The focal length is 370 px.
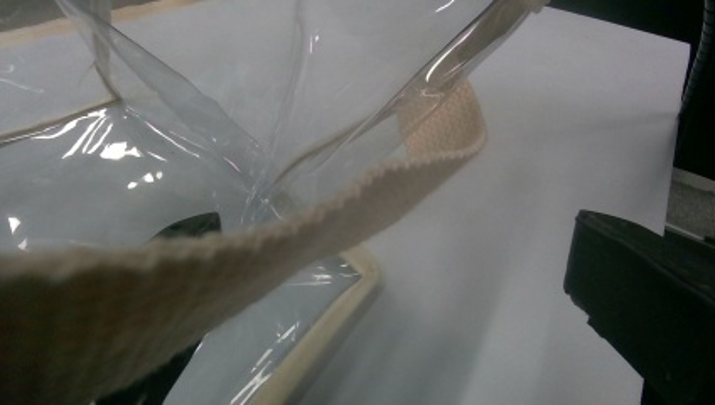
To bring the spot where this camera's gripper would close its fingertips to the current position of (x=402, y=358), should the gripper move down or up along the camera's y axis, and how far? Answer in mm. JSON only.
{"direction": "down", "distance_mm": 59}

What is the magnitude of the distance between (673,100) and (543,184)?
221 millimetres

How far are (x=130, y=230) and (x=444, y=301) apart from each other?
0.537ft

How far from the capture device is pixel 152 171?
0.221 m

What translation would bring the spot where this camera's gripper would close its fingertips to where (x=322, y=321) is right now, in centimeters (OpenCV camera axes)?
(-2.4, 4.2, 4.0)

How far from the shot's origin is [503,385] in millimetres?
151

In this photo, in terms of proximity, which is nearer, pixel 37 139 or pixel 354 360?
pixel 354 360

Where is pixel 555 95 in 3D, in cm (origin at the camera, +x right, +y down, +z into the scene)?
(18.2, -9.9, 33.4)

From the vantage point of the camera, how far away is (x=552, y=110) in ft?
1.031

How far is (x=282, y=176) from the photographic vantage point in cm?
22.8

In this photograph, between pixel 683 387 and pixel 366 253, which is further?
pixel 366 253

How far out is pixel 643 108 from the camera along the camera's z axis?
0.331 meters

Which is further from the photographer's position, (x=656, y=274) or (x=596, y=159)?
(x=596, y=159)

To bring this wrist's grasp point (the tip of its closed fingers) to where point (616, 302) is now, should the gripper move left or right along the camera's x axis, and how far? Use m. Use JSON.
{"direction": "right", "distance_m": 0.039}

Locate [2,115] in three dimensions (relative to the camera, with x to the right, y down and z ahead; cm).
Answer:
(-24.3, -6.0, 24.9)

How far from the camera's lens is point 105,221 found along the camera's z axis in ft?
0.629

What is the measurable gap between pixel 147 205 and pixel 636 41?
56.0cm

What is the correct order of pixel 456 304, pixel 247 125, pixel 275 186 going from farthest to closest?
pixel 247 125
pixel 275 186
pixel 456 304

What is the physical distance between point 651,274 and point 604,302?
0.012 metres

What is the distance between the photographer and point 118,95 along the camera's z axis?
27.4 cm

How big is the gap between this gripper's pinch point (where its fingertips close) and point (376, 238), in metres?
0.088

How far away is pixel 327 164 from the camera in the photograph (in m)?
0.241

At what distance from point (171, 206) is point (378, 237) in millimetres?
117

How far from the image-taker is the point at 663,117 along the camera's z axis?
323 mm

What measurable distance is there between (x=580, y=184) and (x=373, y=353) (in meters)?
0.188

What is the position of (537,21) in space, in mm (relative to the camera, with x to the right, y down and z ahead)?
(232, -236, 470)

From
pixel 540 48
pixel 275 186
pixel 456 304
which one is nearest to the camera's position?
pixel 456 304
